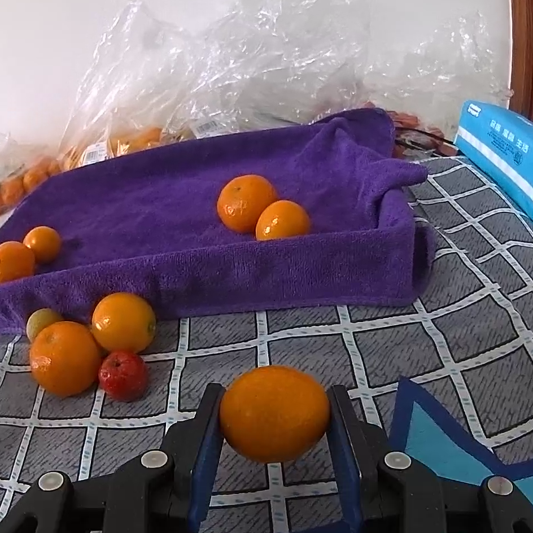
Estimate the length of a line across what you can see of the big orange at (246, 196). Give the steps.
Physical span ≈ 4.1 cm
Opposite edges: (225, 225), (262, 176)
Span in pixels = √((262 - 225)² + (225 - 176)²) = 61 px
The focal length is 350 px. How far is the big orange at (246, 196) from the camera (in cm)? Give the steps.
Depth = focal length × physical span / span in pixels = 350 × 4.1 / 61 = 23.5 cm
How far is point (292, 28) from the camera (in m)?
0.246
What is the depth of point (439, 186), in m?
0.263
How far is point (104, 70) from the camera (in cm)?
32.8
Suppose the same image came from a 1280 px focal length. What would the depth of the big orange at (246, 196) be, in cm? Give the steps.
Depth = focal length × physical span / span in pixels = 1280 × 4.1 / 61 = 86.0 cm
